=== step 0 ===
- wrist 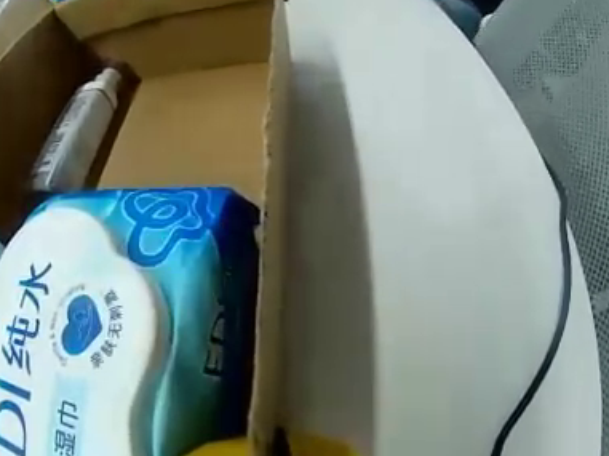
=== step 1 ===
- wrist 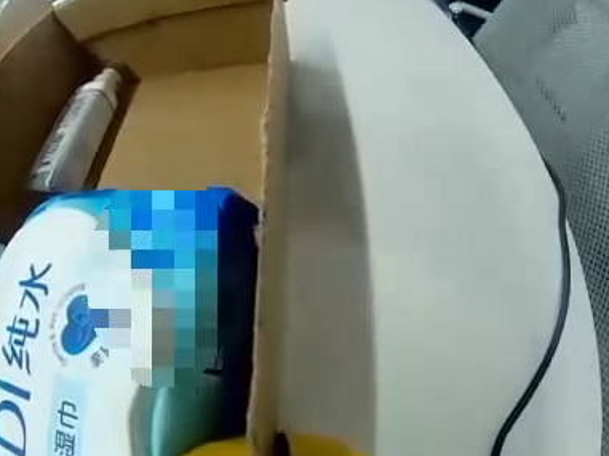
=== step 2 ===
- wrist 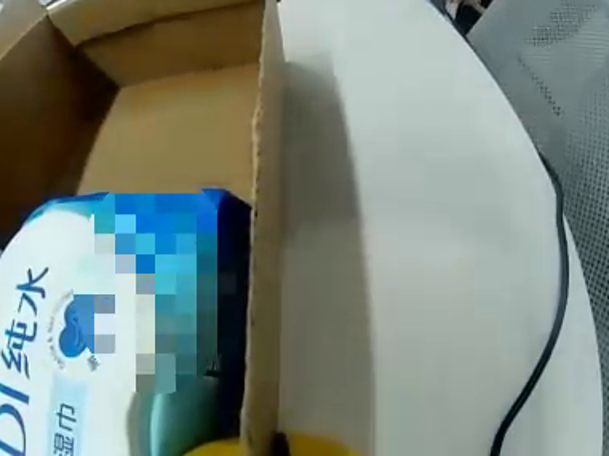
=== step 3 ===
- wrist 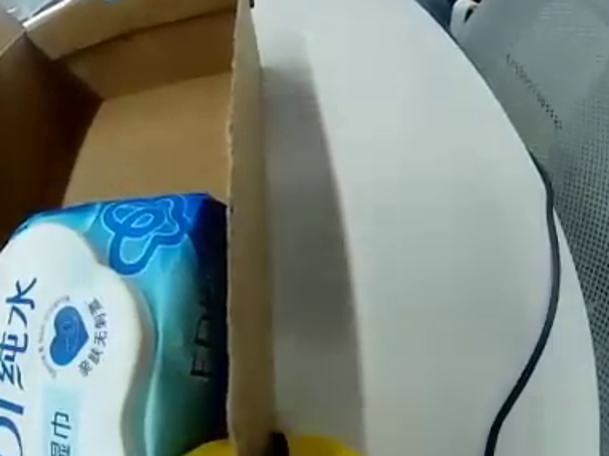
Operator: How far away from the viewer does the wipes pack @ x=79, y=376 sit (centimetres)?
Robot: Approximately 6.3 centimeters.
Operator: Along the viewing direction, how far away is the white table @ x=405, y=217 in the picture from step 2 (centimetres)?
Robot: Maybe 15.6 centimeters.
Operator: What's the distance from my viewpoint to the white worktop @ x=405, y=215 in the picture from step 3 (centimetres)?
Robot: The camera is 15.7 centimeters from the white worktop @ x=405, y=215 in the picture from step 3.
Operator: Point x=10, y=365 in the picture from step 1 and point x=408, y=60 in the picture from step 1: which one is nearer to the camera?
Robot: Point x=10, y=365 in the picture from step 1 is nearer.
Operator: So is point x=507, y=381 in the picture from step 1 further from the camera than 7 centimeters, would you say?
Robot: Yes
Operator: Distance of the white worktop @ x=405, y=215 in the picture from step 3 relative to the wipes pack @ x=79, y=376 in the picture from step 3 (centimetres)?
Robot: Roughly 14.5 centimeters in a straight line.
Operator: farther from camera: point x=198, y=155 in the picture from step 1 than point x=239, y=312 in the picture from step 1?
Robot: Yes
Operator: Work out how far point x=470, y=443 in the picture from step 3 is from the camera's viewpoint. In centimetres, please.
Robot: Close to 10.4 centimeters.
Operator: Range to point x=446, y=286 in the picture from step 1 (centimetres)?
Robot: Approximately 14.0 centimeters.
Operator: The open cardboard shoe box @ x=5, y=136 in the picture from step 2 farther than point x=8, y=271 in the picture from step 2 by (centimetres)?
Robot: 4.6 centimeters behind.
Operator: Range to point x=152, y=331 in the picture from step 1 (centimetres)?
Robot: That's 7.5 centimeters.
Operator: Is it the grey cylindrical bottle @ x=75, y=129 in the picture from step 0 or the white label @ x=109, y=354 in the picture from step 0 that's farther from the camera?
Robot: The grey cylindrical bottle is deeper.
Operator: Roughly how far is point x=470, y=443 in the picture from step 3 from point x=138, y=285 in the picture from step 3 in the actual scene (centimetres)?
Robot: I'd say 13.6 centimeters.
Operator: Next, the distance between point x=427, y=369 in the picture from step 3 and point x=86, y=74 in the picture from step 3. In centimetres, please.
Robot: Roughly 27.2 centimeters.
